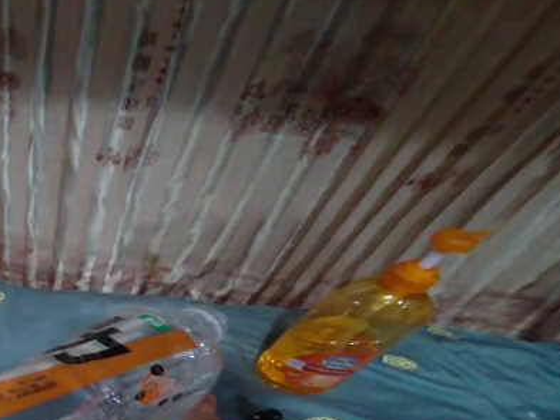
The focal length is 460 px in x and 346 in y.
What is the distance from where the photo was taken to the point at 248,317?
2.142ft

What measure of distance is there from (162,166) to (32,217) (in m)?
0.29

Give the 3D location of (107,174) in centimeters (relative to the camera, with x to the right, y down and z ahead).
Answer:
(-29.3, -10.3, 86.3)

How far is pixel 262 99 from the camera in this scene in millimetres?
866

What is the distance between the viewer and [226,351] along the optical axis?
1.912ft

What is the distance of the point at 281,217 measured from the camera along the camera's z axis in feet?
3.31

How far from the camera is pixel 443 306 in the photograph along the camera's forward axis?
1291 mm

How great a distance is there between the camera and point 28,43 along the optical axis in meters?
0.74

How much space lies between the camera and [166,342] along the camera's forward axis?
0.801 ft

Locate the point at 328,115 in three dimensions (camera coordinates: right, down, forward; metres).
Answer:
(0.055, -0.180, 0.898)

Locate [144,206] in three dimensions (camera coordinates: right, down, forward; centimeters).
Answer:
(-24.3, -2.7, 93.3)

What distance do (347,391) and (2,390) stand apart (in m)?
0.49

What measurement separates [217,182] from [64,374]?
2.525 ft

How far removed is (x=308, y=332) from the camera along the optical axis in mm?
507

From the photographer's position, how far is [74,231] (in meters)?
0.92
